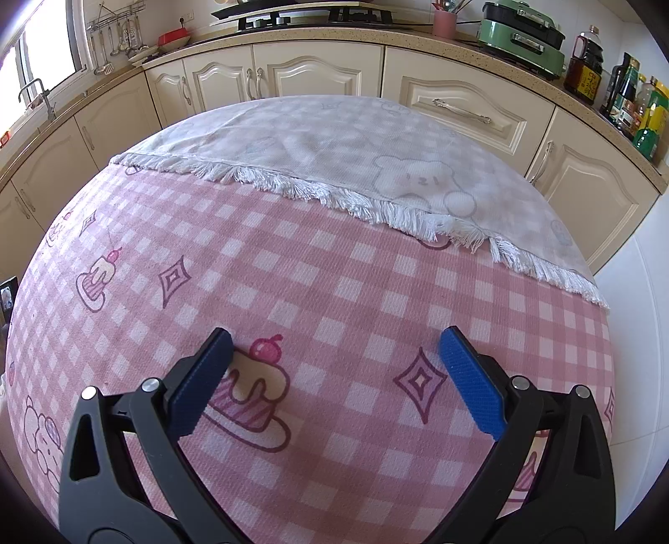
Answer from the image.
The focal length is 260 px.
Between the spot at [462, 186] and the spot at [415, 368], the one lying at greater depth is the spot at [462, 186].
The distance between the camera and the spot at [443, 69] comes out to 41.5 centimetres.
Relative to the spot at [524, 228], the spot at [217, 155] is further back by 5.2 centimetres.
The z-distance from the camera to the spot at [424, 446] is 8.1 centimetres.
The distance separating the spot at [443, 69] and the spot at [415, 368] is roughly 58.8 centimetres.
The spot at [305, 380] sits 10.0 centimetres from the camera.
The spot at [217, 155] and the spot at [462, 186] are 20.6 centimetres apart.
